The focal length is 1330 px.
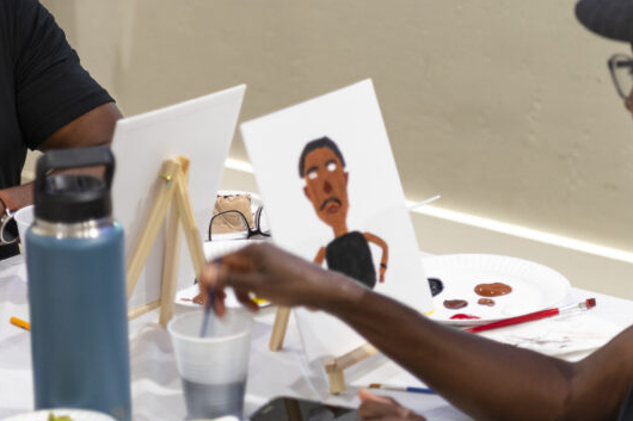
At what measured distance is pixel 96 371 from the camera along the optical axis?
1422mm

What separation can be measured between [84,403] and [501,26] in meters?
2.03

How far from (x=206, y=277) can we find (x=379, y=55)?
2020 millimetres

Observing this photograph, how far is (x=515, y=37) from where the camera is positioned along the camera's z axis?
3.21 m

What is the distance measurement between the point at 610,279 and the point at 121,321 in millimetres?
1989

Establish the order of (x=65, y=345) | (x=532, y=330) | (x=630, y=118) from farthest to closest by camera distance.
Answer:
1. (x=630, y=118)
2. (x=532, y=330)
3. (x=65, y=345)

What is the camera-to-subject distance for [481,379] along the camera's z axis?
5.09ft

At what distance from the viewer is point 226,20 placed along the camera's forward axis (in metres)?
3.69

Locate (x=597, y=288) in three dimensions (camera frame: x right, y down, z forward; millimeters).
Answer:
(670, 185, 3246)

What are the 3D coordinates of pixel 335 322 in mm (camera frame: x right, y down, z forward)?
(22, 138, 1641)

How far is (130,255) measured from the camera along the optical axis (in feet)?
5.66

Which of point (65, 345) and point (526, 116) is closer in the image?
point (65, 345)

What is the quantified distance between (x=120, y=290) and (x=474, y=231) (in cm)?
207

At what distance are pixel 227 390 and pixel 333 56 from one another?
7.01 ft

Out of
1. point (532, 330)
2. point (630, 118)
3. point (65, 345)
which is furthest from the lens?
point (630, 118)

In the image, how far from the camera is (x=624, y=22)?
1424 millimetres

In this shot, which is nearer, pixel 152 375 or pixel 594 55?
pixel 152 375

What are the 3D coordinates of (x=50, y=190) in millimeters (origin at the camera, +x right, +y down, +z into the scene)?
(-283, -21, 1398)

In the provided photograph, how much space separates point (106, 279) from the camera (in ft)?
4.57

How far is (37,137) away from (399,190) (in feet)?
2.67

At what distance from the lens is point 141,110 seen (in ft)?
13.0

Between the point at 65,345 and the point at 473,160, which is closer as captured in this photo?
the point at 65,345

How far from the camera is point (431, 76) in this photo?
3.38 meters
